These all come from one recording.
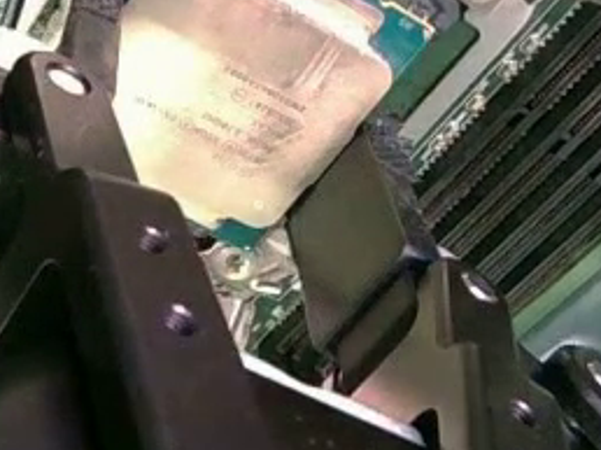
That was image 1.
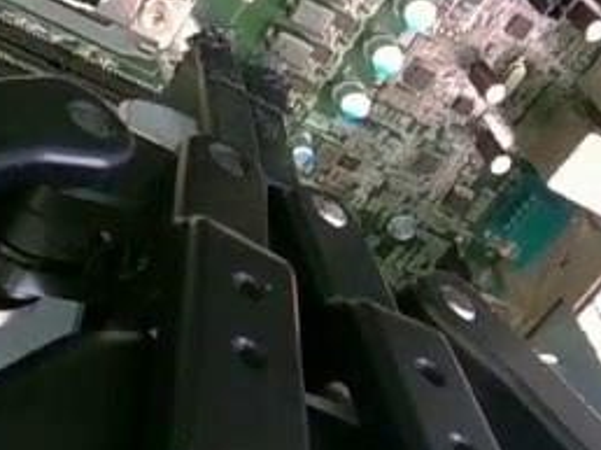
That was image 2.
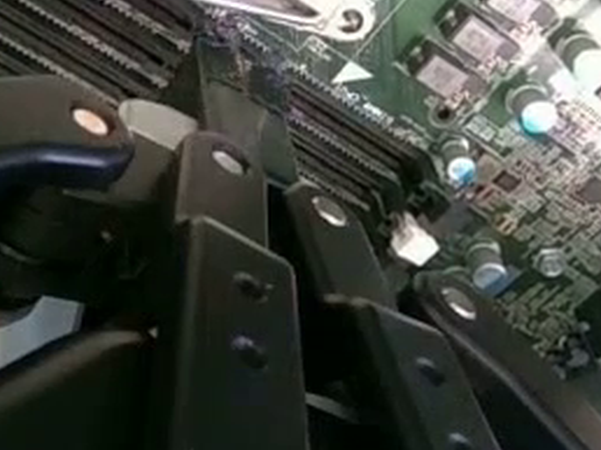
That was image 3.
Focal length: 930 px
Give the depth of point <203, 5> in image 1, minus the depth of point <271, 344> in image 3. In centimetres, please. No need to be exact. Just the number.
5
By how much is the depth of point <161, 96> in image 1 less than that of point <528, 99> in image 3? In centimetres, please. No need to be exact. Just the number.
6
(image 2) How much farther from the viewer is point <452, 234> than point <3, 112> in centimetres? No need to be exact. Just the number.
18
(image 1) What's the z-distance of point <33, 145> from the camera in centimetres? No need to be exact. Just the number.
10
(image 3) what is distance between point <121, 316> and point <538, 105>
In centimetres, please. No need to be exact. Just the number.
13
